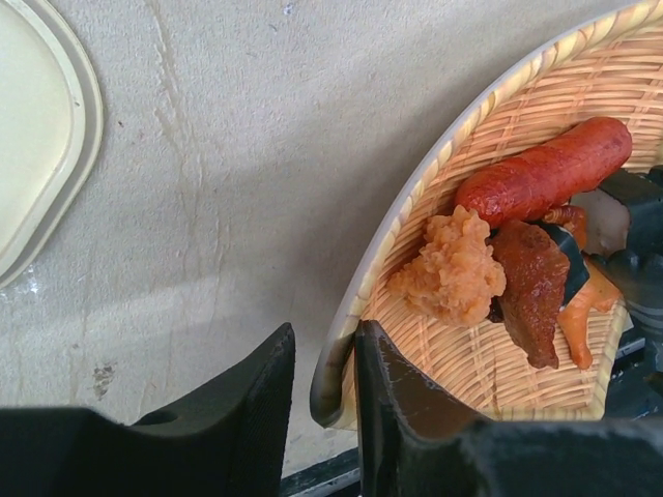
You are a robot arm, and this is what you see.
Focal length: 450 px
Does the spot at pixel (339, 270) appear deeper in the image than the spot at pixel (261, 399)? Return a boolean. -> True
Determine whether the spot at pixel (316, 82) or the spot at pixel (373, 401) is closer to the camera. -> Looks like the spot at pixel (373, 401).
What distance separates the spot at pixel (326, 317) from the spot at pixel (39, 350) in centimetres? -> Roughly 10.8 centimeters in a straight line.
